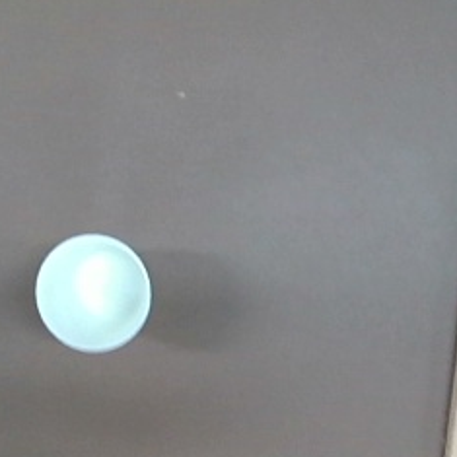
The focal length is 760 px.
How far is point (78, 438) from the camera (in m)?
0.586
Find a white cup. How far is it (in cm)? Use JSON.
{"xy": [92, 281], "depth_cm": 53.6}
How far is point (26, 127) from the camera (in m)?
0.566
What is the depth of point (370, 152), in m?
0.560
